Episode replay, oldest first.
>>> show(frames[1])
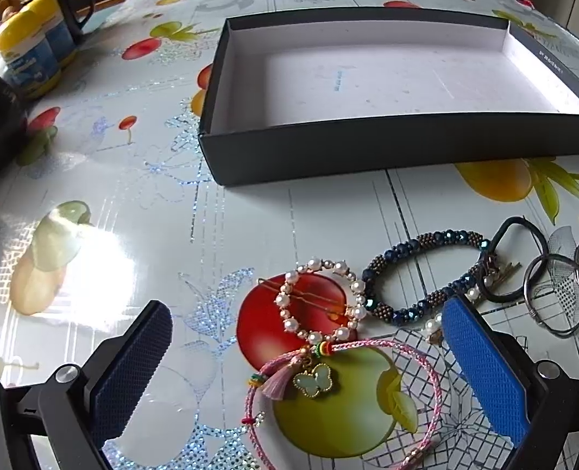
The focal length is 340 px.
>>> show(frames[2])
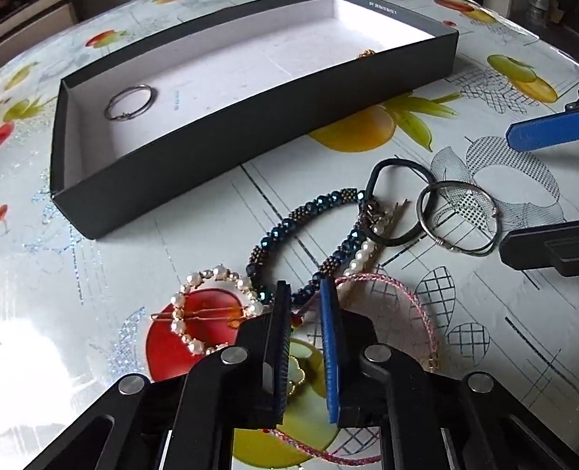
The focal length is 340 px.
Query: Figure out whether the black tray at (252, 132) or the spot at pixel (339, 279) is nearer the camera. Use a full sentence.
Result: When the spot at pixel (339, 279) and the black tray at (252, 132) are compared by distance to the camera, the closer is the spot at pixel (339, 279).
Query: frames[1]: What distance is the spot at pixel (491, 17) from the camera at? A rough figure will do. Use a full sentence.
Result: The z-distance from the camera to the spot at pixel (491, 17) is 239 mm.
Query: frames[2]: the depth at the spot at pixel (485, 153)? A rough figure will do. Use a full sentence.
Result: The spot at pixel (485, 153) lies at roughly 180 mm from the camera.
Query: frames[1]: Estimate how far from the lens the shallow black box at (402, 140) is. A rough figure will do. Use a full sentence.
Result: The camera sees the shallow black box at (402, 140) at a depth of 169 mm.
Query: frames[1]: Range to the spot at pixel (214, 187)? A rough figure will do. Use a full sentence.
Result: The distance from the camera to the spot at pixel (214, 187) is 194 mm.
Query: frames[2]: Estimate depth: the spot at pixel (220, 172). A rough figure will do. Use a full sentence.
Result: The depth of the spot at pixel (220, 172) is 186 mm.
